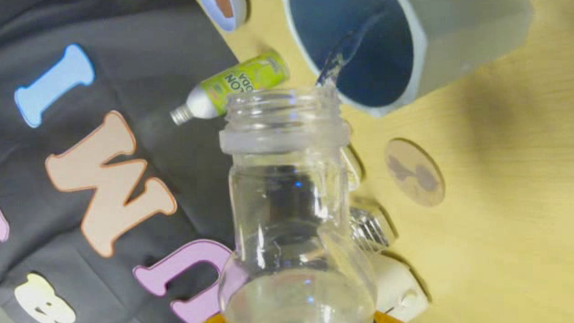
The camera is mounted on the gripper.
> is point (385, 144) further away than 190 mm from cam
Yes
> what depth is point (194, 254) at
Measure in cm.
77.4 cm.
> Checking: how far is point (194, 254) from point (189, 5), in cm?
Straight line: 81.9 cm.
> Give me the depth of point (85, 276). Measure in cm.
69.2 cm.
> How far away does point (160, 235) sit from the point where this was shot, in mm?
750 mm or so.
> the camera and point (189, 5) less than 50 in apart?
Yes
